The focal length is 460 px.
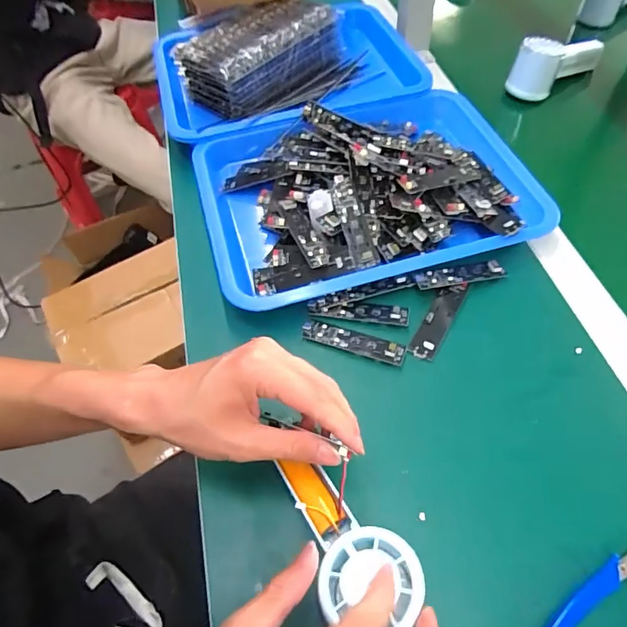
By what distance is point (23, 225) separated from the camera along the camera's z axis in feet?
4.882

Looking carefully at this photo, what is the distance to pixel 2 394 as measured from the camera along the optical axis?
32.3 cm

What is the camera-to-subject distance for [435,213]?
442 millimetres

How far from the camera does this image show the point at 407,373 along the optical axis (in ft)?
1.268

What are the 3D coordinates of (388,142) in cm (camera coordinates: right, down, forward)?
(8.1, -18.2, 48.8)

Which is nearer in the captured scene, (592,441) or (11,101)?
(592,441)

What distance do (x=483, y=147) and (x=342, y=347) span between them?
0.960 ft

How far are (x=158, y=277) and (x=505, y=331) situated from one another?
53.5 cm

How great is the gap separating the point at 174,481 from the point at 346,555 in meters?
0.377

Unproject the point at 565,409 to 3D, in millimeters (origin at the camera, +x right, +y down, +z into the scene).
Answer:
(204, 77, 358)

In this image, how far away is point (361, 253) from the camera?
414 mm

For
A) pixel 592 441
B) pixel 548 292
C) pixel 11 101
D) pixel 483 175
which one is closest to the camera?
pixel 592 441

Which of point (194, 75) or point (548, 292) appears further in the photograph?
point (194, 75)

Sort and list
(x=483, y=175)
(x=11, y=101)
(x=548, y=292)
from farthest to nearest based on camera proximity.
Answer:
(x=11, y=101)
(x=483, y=175)
(x=548, y=292)

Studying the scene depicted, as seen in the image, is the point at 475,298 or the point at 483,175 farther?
the point at 483,175

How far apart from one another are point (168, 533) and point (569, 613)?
388mm

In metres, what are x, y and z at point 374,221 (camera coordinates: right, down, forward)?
(0.059, -0.088, 0.439)

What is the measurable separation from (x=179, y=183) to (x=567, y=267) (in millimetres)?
434

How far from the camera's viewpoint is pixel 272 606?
24.2 cm

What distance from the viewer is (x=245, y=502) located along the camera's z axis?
1.131ft

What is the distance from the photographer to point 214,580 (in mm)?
315

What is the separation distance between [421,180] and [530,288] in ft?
0.493

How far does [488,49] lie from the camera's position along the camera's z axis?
1.354m
